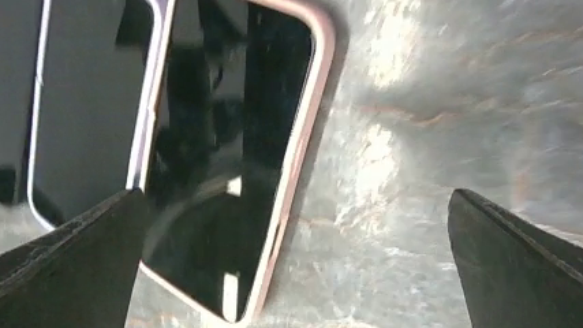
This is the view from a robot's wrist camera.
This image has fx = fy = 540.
The pink-edged phone at (230, 160) — how far ahead of the fingertips along the approach axis?
5.5 cm
Camera view: the pink-edged phone at (230, 160) left or right of the gripper?
Left
